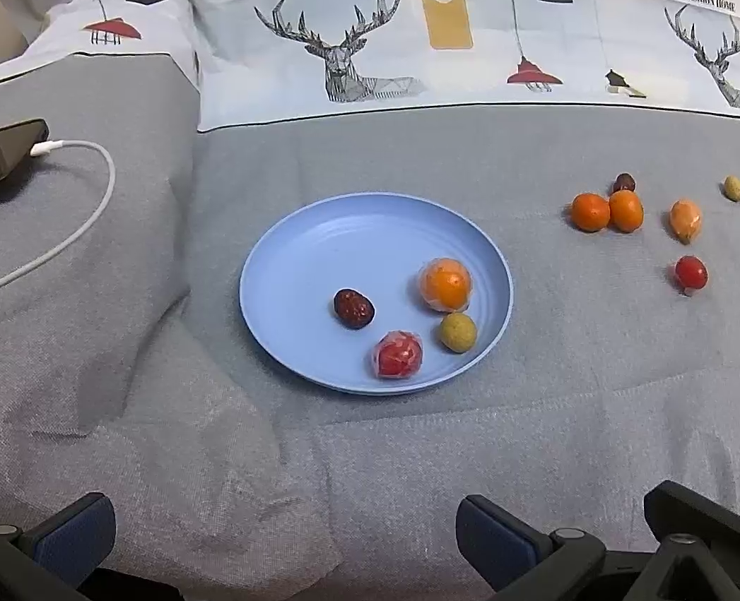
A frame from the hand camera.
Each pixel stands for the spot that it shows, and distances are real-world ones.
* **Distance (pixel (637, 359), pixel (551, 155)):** 25.9 centimetres
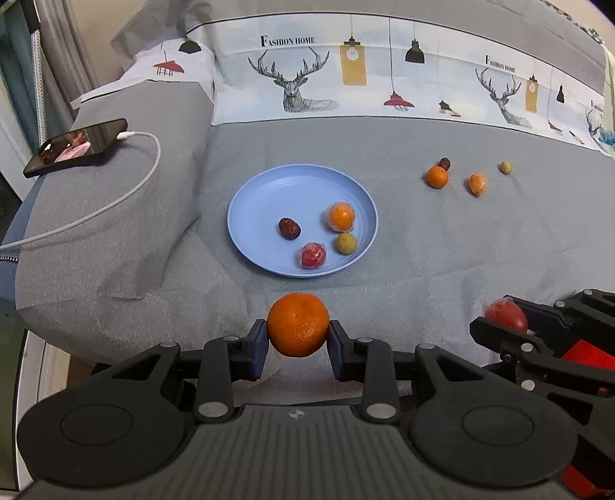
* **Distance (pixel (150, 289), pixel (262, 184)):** 23.1 centimetres
